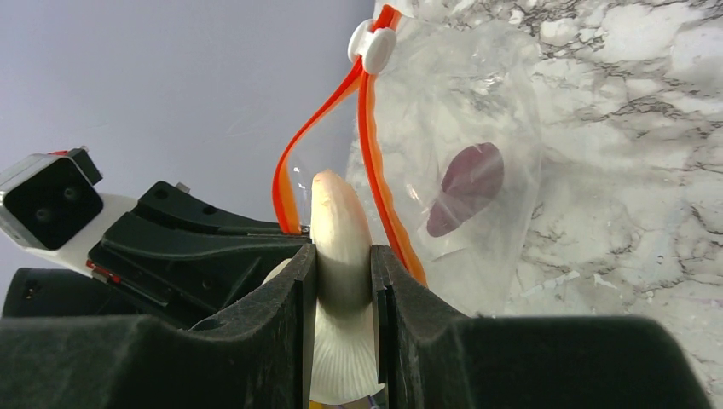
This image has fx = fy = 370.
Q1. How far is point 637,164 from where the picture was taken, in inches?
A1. 10.3 in

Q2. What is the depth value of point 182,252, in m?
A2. 0.199 m

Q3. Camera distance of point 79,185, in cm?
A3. 21.0 cm

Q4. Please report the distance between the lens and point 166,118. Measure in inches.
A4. 22.8 in

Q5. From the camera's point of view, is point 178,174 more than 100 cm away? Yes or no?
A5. No

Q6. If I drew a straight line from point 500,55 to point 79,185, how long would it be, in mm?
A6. 373 mm

